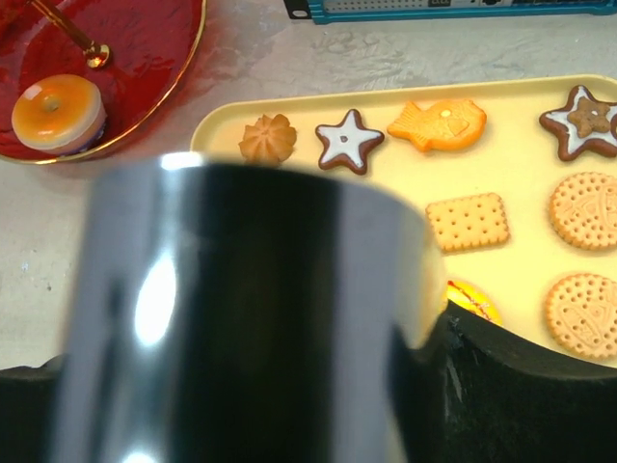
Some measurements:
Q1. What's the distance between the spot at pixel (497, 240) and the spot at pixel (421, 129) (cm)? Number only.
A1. 8.8

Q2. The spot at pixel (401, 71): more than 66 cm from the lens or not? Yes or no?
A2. no

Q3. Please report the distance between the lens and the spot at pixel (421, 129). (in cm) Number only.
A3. 28.0

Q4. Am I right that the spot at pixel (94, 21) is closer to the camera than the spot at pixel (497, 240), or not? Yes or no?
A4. no

